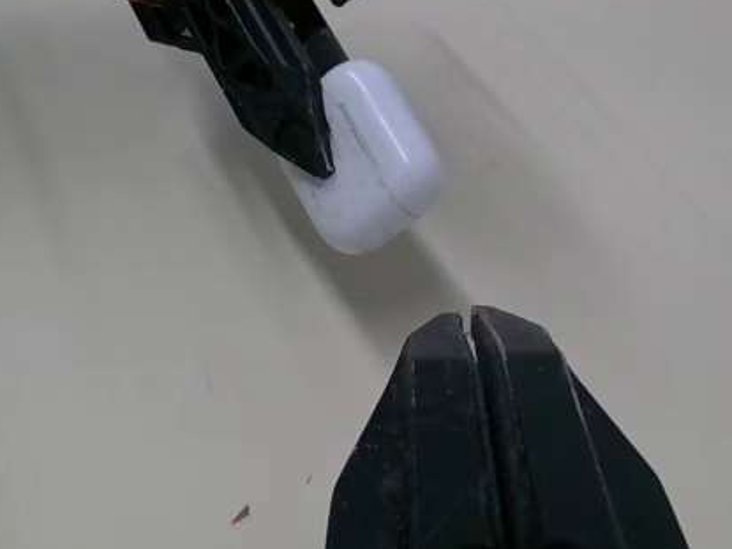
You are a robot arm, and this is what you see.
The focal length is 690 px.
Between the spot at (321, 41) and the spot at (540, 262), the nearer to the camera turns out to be the spot at (321, 41).
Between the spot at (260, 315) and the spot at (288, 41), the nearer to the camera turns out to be the spot at (288, 41).
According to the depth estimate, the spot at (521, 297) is 253 mm from the camera.
